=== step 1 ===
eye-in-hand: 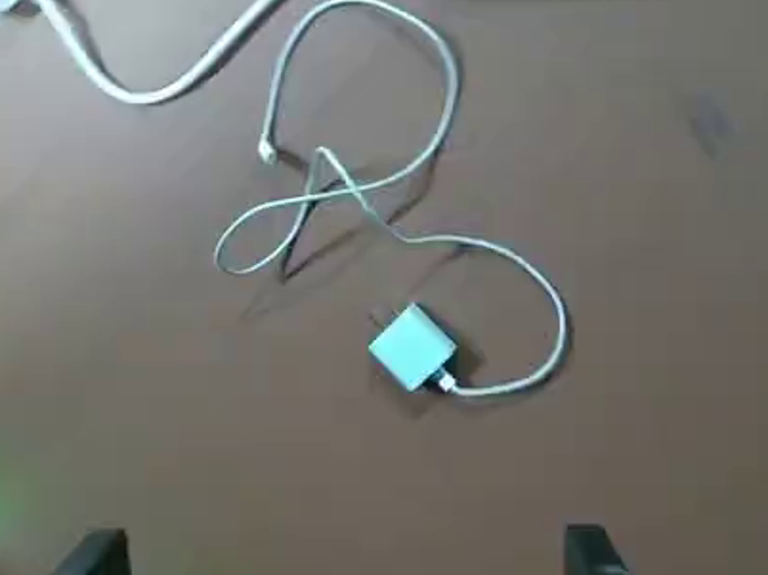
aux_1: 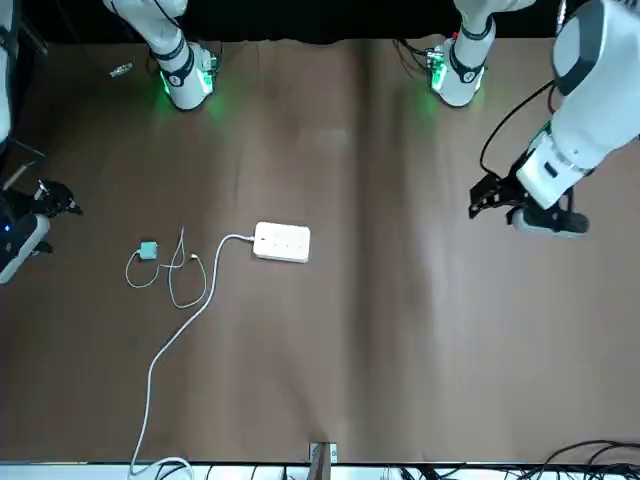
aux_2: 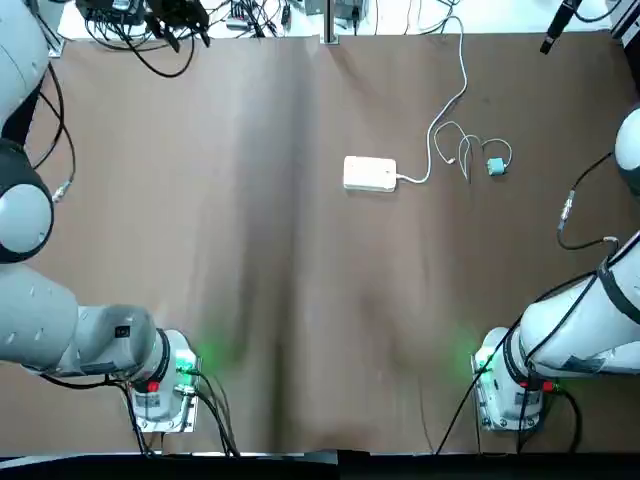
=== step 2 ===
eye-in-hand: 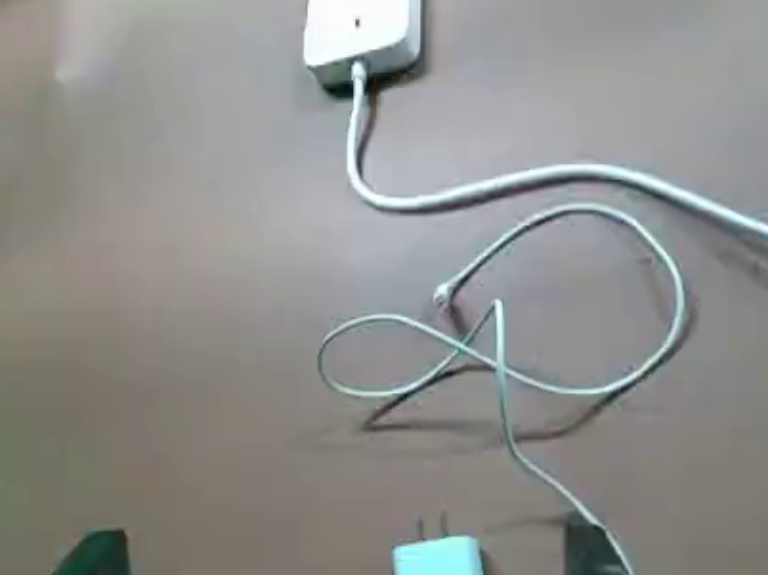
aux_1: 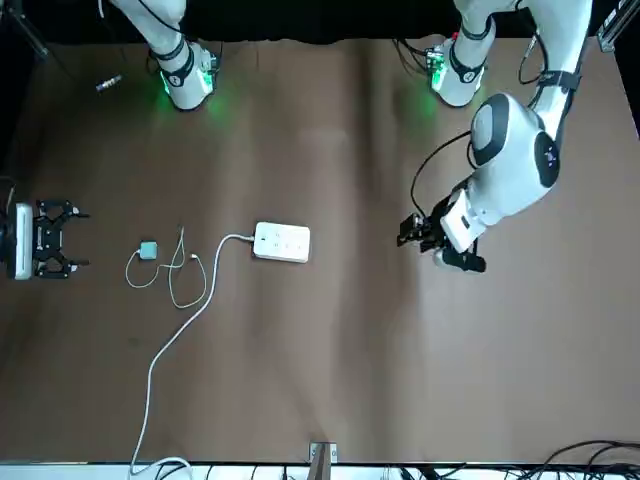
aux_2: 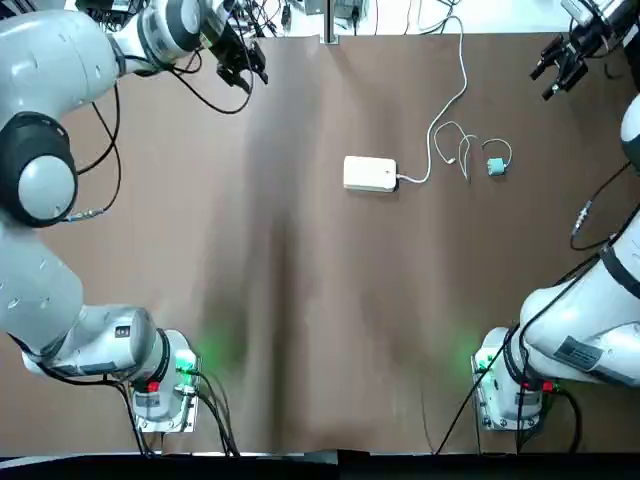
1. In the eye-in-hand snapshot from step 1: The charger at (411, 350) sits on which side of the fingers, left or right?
From what I can see, right.
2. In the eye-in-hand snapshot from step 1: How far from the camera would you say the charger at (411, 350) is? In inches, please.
It's about 19.2 inches away.
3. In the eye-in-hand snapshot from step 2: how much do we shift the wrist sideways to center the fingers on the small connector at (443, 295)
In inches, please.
Roughly 1.5 inches to the right.
